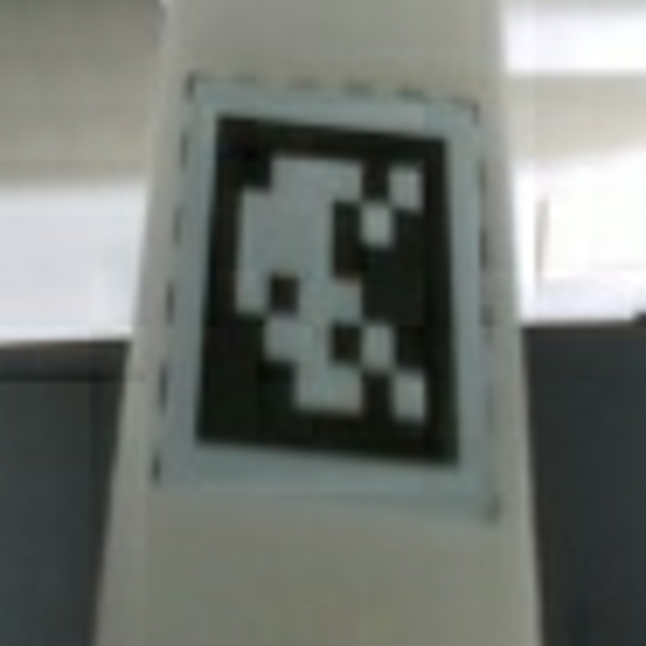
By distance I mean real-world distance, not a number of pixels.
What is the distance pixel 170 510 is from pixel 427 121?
0.033 metres

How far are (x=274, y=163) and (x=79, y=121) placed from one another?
0.278 feet

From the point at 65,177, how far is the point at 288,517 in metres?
0.097

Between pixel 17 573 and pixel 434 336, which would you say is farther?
pixel 17 573

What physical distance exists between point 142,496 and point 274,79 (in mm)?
28

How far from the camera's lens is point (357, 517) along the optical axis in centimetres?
8.5

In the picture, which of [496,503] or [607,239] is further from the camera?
[607,239]

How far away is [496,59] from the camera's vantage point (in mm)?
106

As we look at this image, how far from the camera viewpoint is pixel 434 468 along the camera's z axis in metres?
0.087

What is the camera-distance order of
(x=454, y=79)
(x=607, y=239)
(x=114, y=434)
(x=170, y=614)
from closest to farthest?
(x=170, y=614), (x=454, y=79), (x=607, y=239), (x=114, y=434)

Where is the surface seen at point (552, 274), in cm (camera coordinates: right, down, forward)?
(3.6, -0.4, 17.3)

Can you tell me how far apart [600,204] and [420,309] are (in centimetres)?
8.2

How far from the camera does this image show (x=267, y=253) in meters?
0.094

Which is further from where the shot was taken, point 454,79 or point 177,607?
point 454,79

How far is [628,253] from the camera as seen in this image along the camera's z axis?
0.171 meters

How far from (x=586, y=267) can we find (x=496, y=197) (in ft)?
0.258

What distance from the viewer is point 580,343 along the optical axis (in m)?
0.226

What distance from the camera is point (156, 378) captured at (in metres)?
0.089

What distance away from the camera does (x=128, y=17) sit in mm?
182

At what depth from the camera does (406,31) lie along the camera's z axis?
10.6cm

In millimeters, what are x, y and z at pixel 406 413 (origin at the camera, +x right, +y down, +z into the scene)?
(7, 4, 89)

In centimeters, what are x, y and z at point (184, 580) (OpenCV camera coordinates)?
(-1.0, 1.1, 8.2)

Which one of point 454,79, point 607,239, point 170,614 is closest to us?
point 170,614
